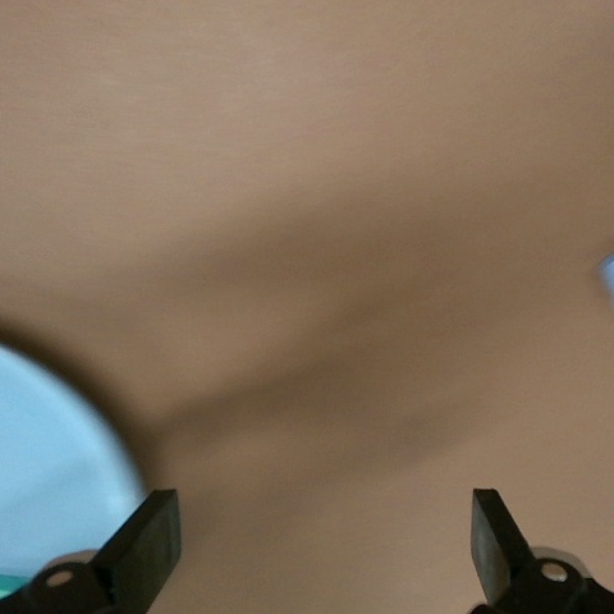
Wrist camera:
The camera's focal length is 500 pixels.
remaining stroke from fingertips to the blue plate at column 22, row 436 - 2.3 in
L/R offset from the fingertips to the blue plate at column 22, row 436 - Left: 5.6 in
